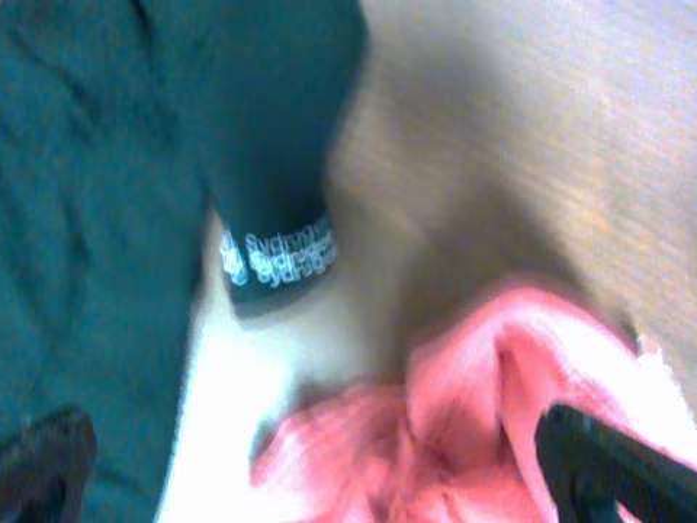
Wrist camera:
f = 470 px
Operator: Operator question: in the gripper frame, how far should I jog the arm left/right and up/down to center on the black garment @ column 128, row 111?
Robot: 10.1 centimetres left; 3.4 centimetres up.
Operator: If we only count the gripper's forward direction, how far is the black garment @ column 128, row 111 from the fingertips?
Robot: 19.0 centimetres.
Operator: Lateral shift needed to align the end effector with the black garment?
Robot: 10.1 centimetres left.
